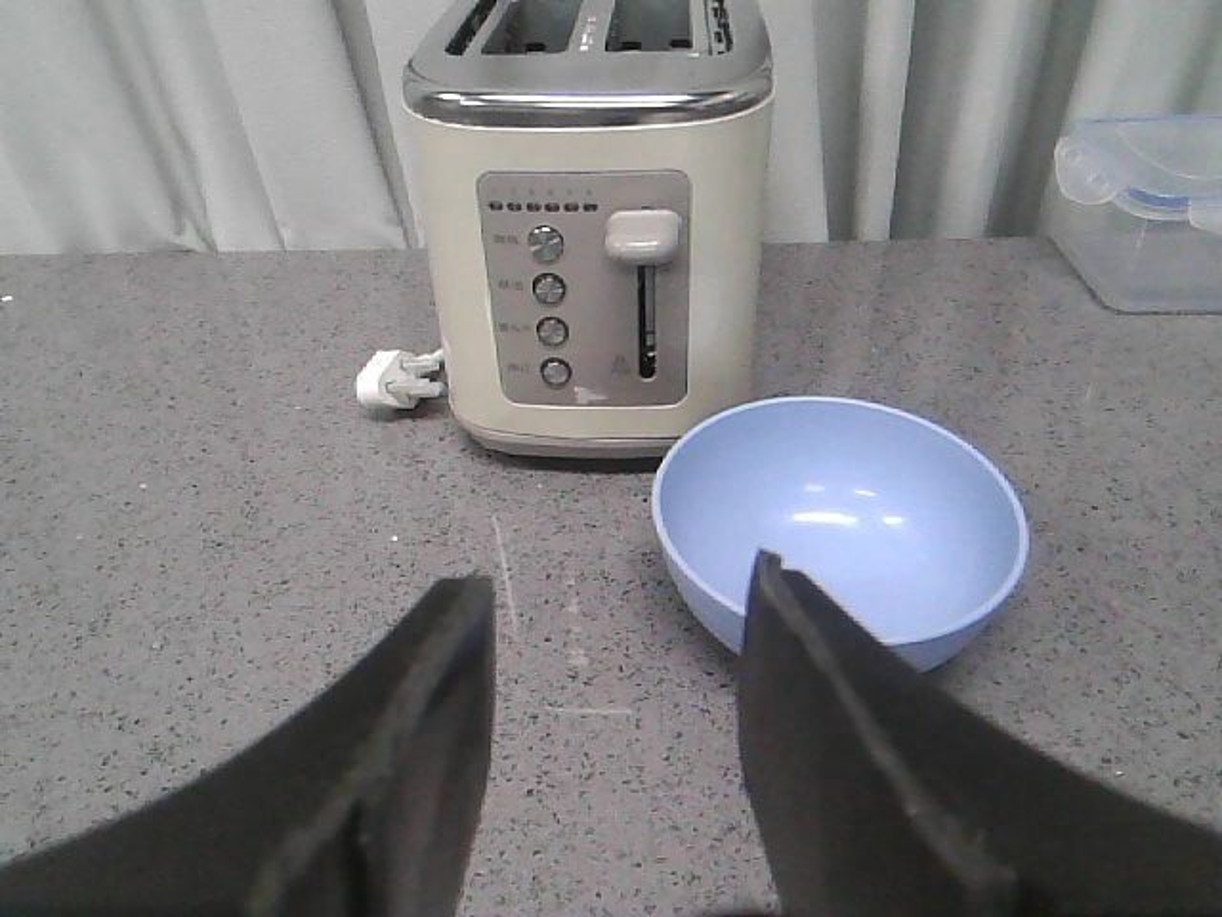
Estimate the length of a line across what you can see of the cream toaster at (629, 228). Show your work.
True size: about 13.7 cm
Opposite edges: (424, 228), (760, 228)
Size in the image = 760 - 424 = 336 px
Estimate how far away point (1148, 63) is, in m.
0.586
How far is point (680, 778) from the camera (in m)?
0.315
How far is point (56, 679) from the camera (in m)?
0.358
